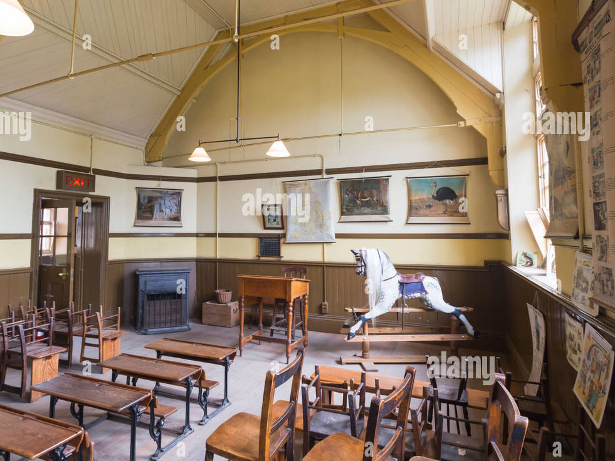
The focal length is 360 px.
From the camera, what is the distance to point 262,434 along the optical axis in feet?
6.47

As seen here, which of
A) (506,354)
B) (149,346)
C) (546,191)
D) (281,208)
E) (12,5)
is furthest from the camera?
(281,208)

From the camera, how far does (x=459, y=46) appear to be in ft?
17.6

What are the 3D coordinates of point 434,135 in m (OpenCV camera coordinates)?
(2.11, -1.60, 6.41)

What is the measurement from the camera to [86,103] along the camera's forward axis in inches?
254

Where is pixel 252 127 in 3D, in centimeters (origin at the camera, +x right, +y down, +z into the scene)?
(-119, -216, 762)

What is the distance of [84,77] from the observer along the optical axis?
604 cm

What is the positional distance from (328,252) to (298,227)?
76 centimetres

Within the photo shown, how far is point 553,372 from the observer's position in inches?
131

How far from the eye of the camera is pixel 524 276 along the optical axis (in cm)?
427

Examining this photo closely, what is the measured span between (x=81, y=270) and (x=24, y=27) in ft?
18.9

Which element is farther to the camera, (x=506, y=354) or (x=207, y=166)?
(x=207, y=166)

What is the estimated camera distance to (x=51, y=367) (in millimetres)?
4151

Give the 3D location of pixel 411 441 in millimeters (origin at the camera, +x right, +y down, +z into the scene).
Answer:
(718, 1482, 2609)

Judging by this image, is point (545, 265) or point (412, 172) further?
point (412, 172)

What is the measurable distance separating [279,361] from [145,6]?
6161 millimetres

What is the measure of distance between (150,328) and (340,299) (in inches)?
145

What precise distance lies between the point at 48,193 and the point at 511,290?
25.0ft

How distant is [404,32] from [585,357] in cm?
554

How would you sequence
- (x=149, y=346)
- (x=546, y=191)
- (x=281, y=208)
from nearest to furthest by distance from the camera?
(x=149, y=346), (x=546, y=191), (x=281, y=208)

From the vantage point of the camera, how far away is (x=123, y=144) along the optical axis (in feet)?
24.7

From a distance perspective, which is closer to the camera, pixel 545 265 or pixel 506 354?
pixel 545 265

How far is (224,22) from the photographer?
715cm
